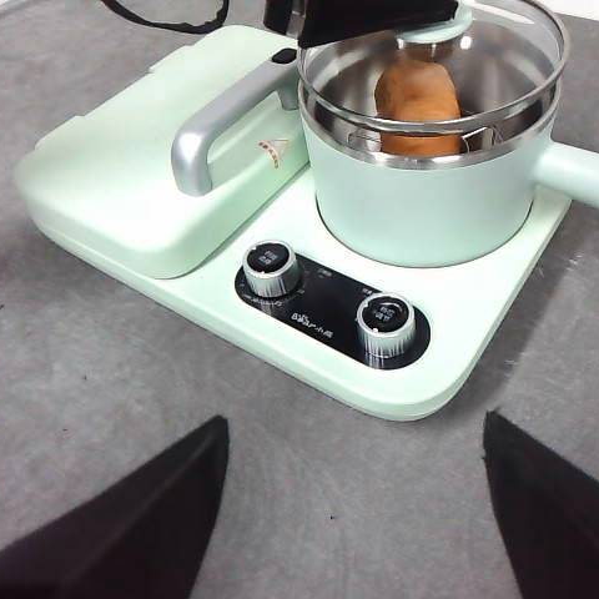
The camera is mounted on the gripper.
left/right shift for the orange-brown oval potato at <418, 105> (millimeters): right: 38
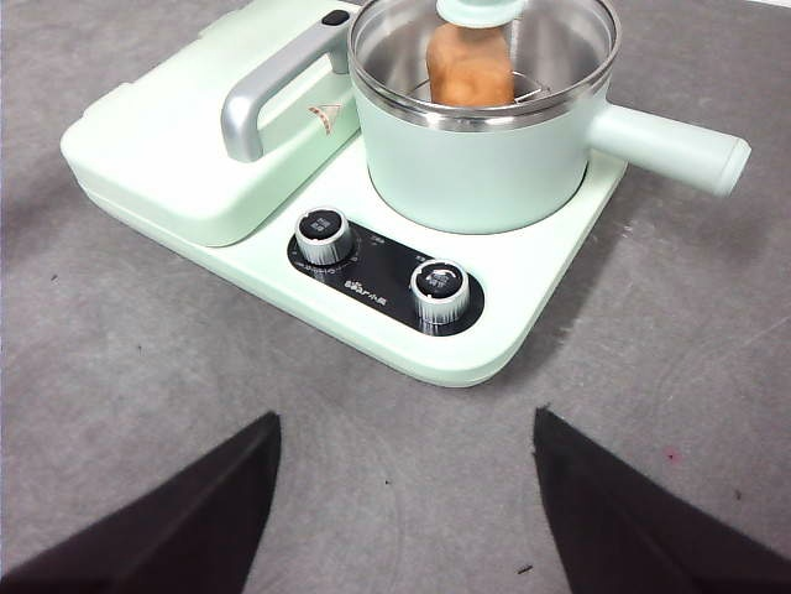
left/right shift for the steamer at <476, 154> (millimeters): right: 38
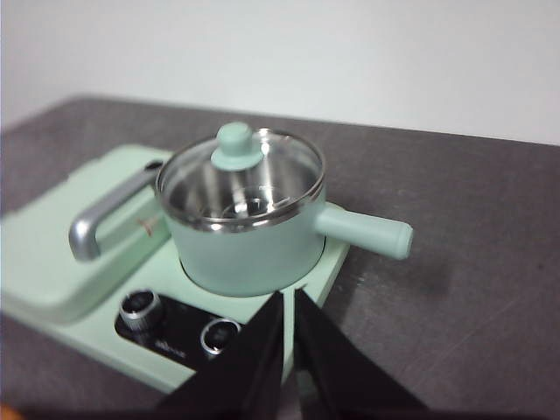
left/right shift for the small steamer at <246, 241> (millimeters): left: 34
